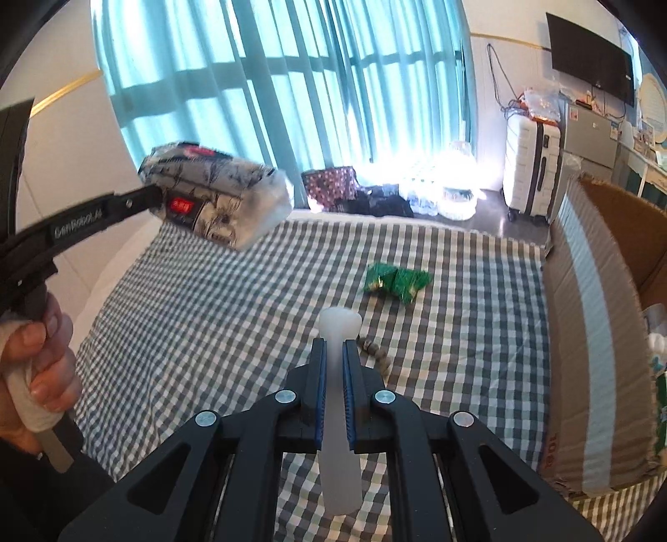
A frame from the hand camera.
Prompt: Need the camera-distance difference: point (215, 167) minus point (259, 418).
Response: The gap is 2.9 in.

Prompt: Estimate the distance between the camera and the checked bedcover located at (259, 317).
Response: The checked bedcover located at (259, 317) sits about 12.3 in away.

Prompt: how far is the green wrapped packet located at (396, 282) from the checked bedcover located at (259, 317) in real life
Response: roughly 6.8 in

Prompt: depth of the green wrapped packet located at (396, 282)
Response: Looks like 11.2 in.

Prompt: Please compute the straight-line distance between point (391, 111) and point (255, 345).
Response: About 74.1 in apart.

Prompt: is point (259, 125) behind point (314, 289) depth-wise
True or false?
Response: true

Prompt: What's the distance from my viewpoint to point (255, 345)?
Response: Its depth is about 11.3 in.

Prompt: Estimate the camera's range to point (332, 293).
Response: About 12.5 in.

